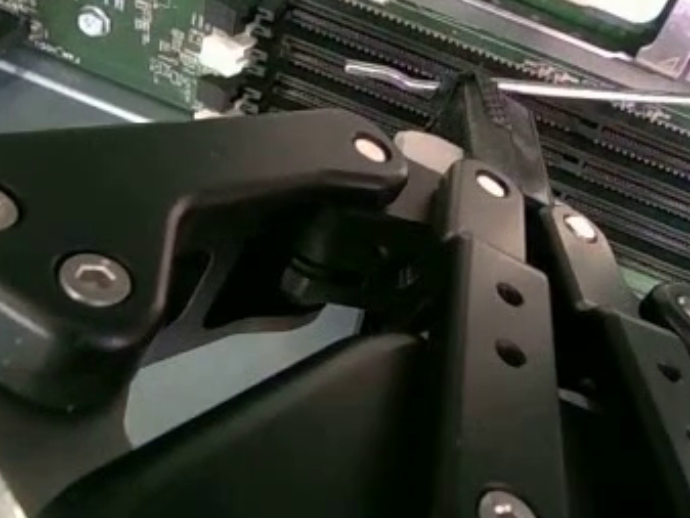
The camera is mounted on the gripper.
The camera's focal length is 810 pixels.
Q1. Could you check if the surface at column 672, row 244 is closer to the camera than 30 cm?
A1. yes

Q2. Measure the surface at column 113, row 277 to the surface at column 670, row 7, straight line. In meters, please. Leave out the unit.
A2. 0.115

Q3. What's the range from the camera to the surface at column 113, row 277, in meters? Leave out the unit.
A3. 0.077

